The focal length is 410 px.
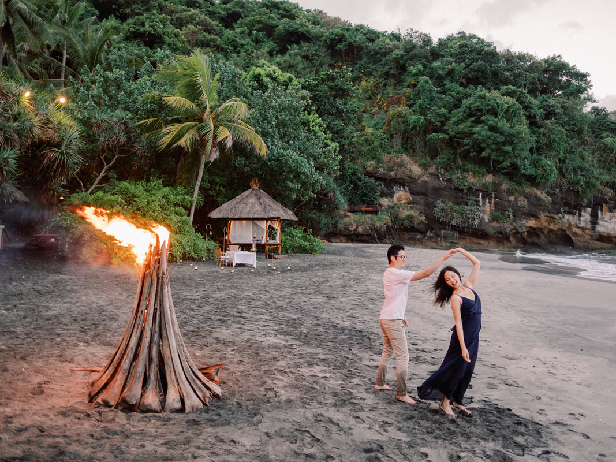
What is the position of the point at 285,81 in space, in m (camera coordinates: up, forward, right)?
(10.53, 28.54, -1.57)

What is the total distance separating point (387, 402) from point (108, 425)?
8.19 feet

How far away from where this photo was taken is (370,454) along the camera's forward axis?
307cm

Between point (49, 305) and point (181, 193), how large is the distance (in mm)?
9629

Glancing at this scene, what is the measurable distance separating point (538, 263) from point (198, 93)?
21.0 metres

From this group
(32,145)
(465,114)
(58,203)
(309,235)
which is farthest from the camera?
(465,114)

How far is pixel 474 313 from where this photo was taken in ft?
12.3

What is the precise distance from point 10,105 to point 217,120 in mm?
7336

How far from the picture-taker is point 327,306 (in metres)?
8.47

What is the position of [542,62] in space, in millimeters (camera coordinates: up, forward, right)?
(17195, 40712, 24018)

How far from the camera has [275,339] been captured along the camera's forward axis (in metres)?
6.03

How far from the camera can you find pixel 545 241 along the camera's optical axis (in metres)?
37.7

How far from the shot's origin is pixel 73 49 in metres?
29.1

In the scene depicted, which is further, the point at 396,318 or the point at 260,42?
the point at 260,42

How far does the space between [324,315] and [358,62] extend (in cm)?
4309

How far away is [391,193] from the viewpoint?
3651 cm

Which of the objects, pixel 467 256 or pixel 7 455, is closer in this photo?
pixel 7 455

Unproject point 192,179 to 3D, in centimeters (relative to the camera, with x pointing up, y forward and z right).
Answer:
(227, 1816, -512)

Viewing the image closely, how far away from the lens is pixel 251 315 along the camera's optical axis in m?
7.53

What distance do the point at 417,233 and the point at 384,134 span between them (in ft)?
33.0

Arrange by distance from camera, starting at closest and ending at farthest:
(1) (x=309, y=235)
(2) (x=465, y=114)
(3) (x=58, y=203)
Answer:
(3) (x=58, y=203) < (1) (x=309, y=235) < (2) (x=465, y=114)

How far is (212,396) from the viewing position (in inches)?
153

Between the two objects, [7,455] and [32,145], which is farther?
[32,145]
